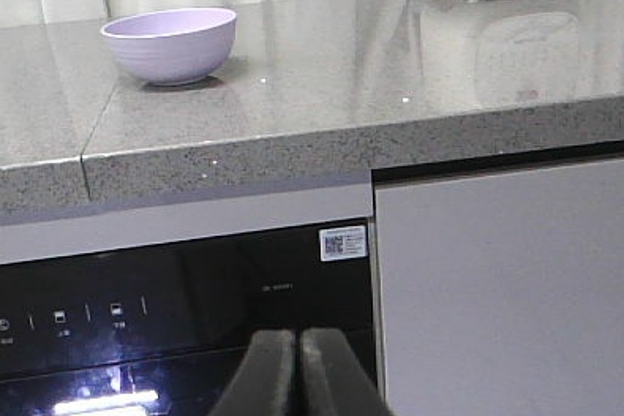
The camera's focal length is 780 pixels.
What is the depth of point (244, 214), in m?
0.654
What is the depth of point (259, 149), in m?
0.616
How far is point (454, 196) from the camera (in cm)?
66.3
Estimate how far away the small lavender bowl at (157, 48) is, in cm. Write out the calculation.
Real size ~ 11.2 cm
Edges: (115, 53), (232, 40)
Size in pixels = sqrt((232 - 115)**2 + (53 - 40)**2) = 118 px
Distance from the camera = focal length * real size / size in pixels = 780 * 11.2 / 118 = 74.0 cm
